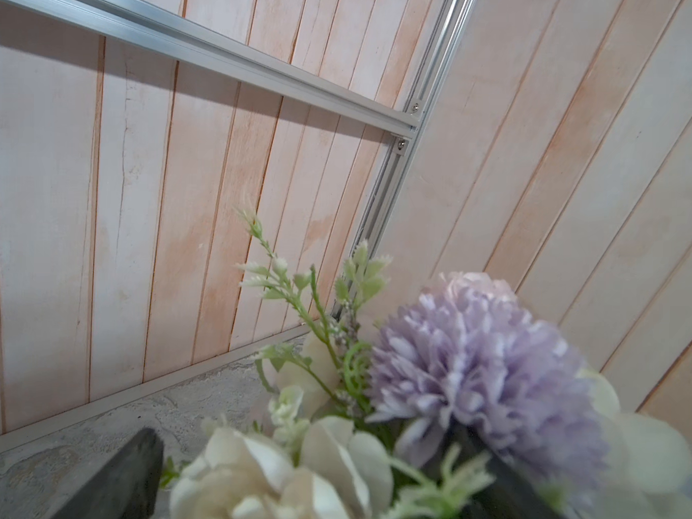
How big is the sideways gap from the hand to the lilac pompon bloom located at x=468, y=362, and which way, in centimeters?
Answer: right by 4.7 centimeters
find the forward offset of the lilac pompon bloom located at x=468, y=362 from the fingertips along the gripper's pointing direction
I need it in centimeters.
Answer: 0.9 centimeters
